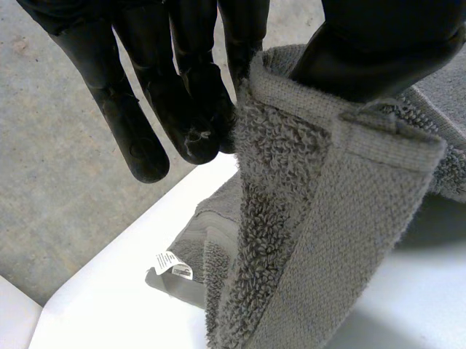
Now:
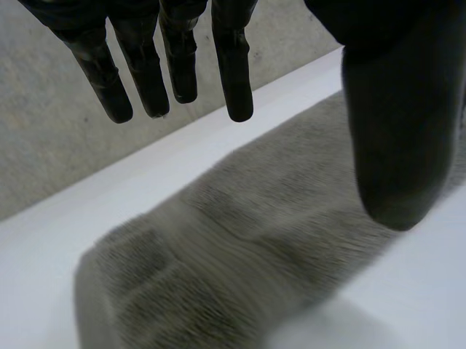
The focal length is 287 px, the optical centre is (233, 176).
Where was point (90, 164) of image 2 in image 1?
[154, 192]
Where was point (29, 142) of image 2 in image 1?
[106, 184]
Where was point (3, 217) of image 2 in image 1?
[98, 250]
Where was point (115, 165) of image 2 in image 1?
[174, 188]
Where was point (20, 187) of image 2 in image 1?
[106, 223]
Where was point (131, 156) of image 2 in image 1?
[185, 178]
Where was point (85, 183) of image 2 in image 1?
[155, 208]
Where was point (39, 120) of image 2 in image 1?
[110, 165]
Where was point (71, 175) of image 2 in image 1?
[142, 205]
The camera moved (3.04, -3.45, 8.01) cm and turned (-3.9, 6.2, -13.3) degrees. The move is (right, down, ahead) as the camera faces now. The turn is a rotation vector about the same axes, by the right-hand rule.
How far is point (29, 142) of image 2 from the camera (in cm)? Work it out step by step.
In image 1: (106, 184)
Lens distortion: small
Corrected for the turn = (106, 184) rotated by (3.9, -6.2, 13.3) degrees = (71, 130)
Shift in x = 71 - 29 = 42 px
Pixels from centre = 71 - 233 = -162 px
Depth = (focal length * move right - pixels from centre * move ahead) / shift = (287 * 3.04 - (-162) * 8.01) / 42 = (872.48 - (-1297.62)) / 42 = 2170.1 / 42 = 51.7 cm
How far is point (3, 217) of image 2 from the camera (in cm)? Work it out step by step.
In image 1: (98, 250)
Lens distortion: small
Corrected for the turn = (98, 250) rotated by (3.9, -6.2, 13.3) degrees = (48, 195)
Shift in x = 48 - 3 = 45 px
Pixels from centre = 48 - 233 = -185 px
Depth = (focal length * move right - pixels from centre * move ahead) / shift = (287 * 3.04 - (-185) * 8.01) / 45 = (872.48 - (-1481.85)) / 45 = 2354.33 / 45 = 52.3 cm
